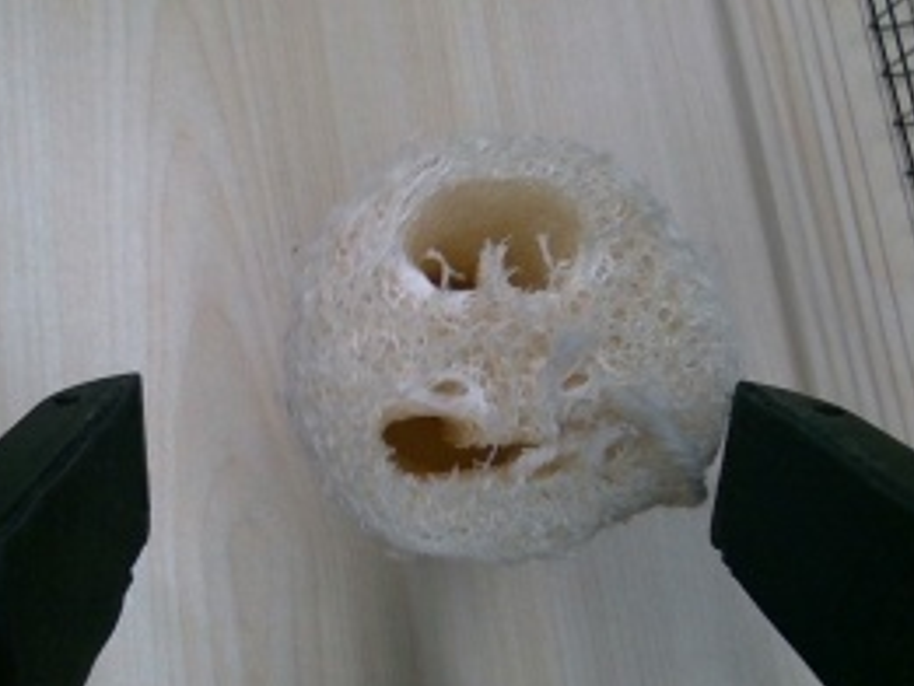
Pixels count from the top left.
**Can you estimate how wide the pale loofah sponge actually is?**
2.3 in

